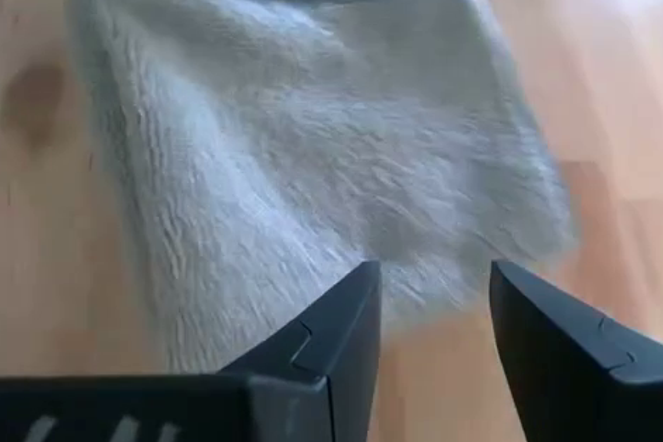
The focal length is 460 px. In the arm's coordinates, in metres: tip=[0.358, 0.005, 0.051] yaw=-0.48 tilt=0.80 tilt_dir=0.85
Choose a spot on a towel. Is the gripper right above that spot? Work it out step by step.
Towel: at (320, 141)
Going straight down, the gripper lands at: (382, 320)
Gap right in the picture ≈ -0.028 m
Gap up in the picture ≈ 0.069 m
Picture right, in the arm's axes = (cos(yaw), sin(yaw)) = (cos(-0.48), sin(-0.48)) = (0.887, -0.462)
Picture up, in the arm's axes = (-sin(yaw), cos(yaw)) = (0.462, 0.887)
Move = gap right · picture right + gap up · picture up = -0.028 · (0.887, -0.462) + 0.069 · (0.462, 0.887) = (0.007, 0.074) m
New position = tip + move = (0.358, 0.005) + (0.007, 0.074) = (0.365, 0.079) m
Distance to move = √(0.007² + 0.074²) = 0.074 m
Lined up (within 0.02 m)? 0.074 ≥ 0.02, so no
